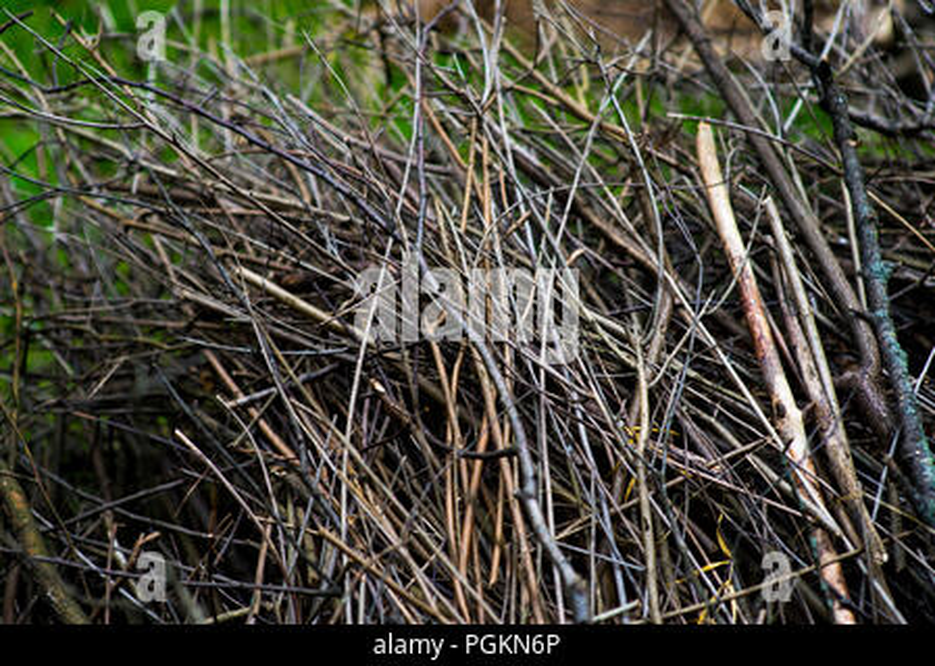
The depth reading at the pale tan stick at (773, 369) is 4.2 ft.
